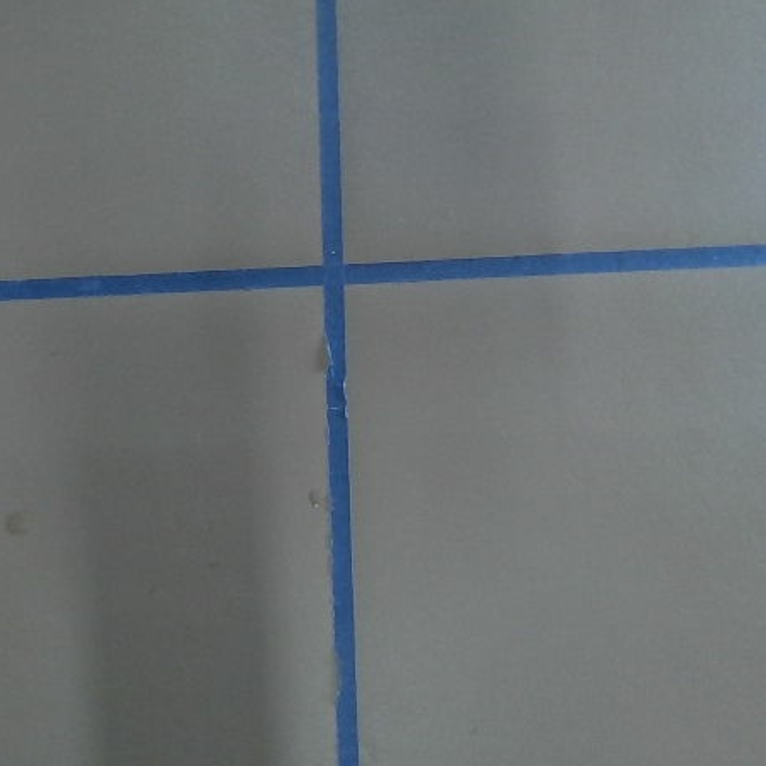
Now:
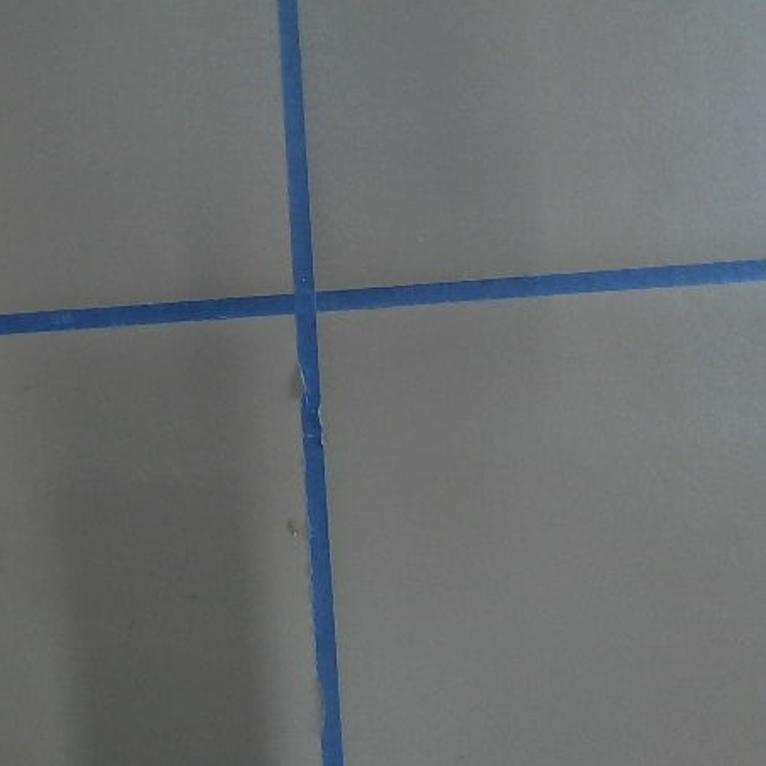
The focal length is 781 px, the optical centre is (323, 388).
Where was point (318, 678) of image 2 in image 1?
[336, 649]
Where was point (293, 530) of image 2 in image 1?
[315, 501]
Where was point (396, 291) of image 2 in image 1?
[425, 266]
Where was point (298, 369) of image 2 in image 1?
[324, 341]
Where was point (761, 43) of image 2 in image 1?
out of view
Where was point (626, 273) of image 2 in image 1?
[659, 253]
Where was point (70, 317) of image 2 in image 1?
[98, 283]
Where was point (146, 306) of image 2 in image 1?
[174, 275]
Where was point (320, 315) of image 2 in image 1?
[348, 288]
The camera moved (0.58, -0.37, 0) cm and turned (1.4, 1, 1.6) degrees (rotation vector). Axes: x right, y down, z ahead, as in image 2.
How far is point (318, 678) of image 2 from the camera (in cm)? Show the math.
Same point in image 1: (336, 649)
Lens distortion: small
Corrected for the turn = (336, 649) rotated by (-1.4, -1, -1.6) degrees = (330, 670)
Disparity in x = 330 - 318 = 12 px
Pixels from centre = 330 - 323 = 7 px
Depth = (focal length · move right - pixels from centre · move ahead) / disparity = (781 · 0.58 - 7 · 0) / 12 = (452.98 - 0) / 12 = 452.98 / 12 = 37.7 cm
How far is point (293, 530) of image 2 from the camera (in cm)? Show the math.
Same point in image 1: (315, 501)
Lens distortion: small
Corrected for the turn = (315, 501) rotated by (-1.4, -1, -1.6) degrees = (305, 521)
Disparity in x = 305 - 293 = 12 px
Pixels from centre = 305 - 323 = -18 px
Depth = (focal length · move right - pixels from centre · move ahead) / disparity = (781 · 0.58 - (-18) · 0) / 12 = (452.98 - 0) / 12 = 452.98 / 12 = 37.7 cm
